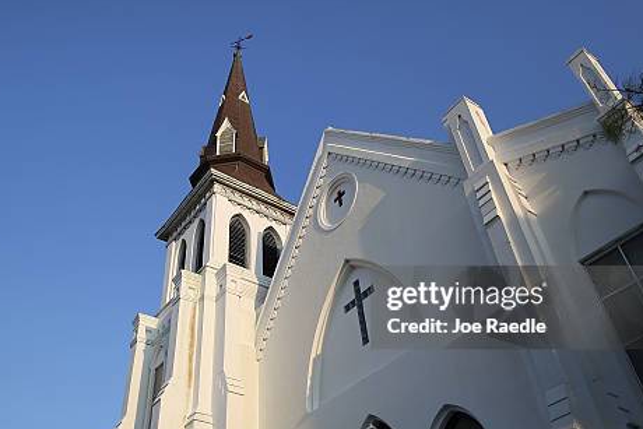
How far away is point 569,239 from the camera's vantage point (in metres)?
9.45

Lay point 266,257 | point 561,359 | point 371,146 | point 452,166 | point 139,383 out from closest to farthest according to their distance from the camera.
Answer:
point 561,359
point 452,166
point 371,146
point 139,383
point 266,257

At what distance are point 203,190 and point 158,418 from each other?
9.72 metres

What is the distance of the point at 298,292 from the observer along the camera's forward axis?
15.3m

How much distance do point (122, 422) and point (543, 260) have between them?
13.1m

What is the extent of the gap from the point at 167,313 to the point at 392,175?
374 inches

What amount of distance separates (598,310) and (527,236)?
4.73 ft

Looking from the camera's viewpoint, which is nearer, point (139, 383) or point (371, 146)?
point (371, 146)

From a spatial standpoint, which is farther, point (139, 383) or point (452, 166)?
point (139, 383)

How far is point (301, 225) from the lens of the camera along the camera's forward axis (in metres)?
16.2

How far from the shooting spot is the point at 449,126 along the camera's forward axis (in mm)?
11975

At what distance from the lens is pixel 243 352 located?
1593 cm

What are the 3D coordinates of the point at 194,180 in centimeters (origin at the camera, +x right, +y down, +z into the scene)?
(-600, -159, 2758)

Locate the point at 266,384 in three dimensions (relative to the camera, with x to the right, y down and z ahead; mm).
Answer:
(-1423, 4369, 15027)

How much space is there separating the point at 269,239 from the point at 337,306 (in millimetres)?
9353

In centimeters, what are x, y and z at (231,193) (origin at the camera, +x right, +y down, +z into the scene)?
(-348, -81, 2245)

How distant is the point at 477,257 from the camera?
1053 centimetres

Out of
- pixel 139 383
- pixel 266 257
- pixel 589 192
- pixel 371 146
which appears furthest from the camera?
pixel 266 257

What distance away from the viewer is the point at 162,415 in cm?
1498

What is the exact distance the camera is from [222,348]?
52.0 feet

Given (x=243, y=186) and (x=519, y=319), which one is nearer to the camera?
(x=519, y=319)

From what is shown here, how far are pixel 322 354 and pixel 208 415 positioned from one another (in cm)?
354

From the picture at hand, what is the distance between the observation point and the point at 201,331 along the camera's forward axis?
1669 centimetres
